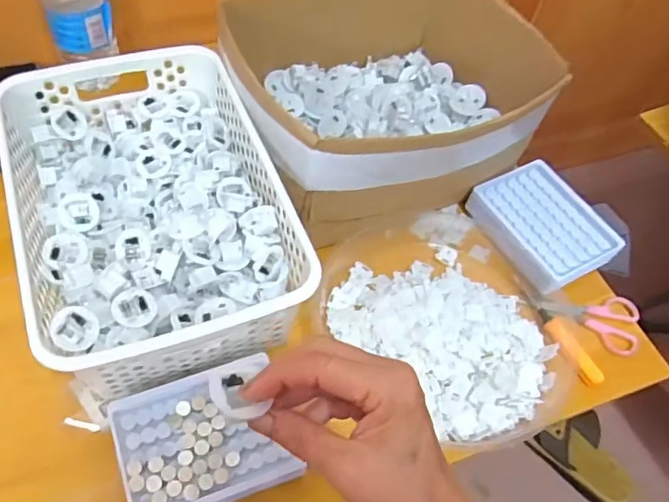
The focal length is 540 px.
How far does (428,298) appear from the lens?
52.1 centimetres

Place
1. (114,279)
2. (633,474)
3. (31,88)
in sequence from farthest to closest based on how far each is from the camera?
(633,474) > (31,88) > (114,279)

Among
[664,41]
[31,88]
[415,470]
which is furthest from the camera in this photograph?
[664,41]

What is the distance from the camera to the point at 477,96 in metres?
0.633

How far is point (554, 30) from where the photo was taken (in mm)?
1029

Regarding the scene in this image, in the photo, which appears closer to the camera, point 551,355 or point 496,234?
point 551,355

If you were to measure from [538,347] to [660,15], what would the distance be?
821 millimetres

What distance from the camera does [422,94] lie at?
0.603 meters

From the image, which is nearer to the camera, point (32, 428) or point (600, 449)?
point (32, 428)

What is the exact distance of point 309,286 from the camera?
406mm

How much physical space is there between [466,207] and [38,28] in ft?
1.775

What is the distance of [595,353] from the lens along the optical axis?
1.730ft

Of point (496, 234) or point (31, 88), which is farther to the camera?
point (496, 234)

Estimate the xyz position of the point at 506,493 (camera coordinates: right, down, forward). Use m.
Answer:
(0.309, 0.441, 0.974)

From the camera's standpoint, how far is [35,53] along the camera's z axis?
0.663m

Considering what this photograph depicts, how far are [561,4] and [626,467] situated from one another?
80.1cm

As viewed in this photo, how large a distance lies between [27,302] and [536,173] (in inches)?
20.30

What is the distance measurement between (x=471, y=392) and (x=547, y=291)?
0.448ft

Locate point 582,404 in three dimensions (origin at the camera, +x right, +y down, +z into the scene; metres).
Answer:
(0.214, 0.135, 0.479)

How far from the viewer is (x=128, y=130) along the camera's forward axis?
1.768 feet

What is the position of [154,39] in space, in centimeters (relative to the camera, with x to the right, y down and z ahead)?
(-22.9, -26.3, 69.2)

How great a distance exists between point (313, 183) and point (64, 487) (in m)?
0.319

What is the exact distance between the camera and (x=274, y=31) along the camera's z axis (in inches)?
24.72
